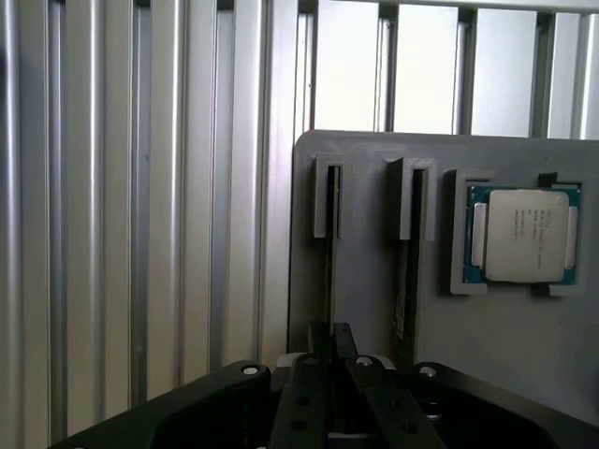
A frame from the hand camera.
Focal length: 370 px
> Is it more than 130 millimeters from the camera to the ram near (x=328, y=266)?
yes
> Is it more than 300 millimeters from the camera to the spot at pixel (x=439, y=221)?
no
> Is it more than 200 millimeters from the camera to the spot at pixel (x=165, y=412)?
no
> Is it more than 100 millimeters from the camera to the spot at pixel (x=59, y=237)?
yes
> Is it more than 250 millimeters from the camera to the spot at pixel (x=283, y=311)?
no
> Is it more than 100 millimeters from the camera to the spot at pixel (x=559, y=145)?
yes
